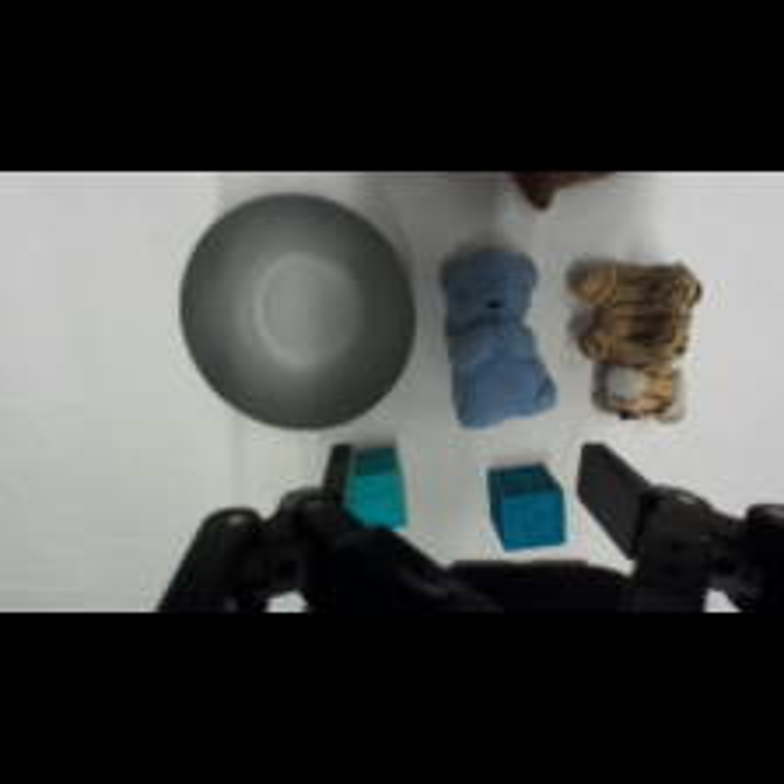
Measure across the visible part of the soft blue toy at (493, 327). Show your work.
True size: about 13.9 cm
Edges: (481, 246), (508, 419)
Apparent size = sqrt((508 - 481)^2 + (419 - 246)^2) = 175 px
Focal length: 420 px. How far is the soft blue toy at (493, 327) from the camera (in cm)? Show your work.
Distance from the camera = focal length * true size / apparent size = 420 * 13.9 / 175 = 33.4 cm
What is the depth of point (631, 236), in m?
0.354
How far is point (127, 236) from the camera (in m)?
0.349
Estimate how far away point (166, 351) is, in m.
0.376
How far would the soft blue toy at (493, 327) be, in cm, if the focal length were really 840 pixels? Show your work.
Distance from the camera = focal length * true size / apparent size = 840 * 13.9 / 175 = 66.7 cm
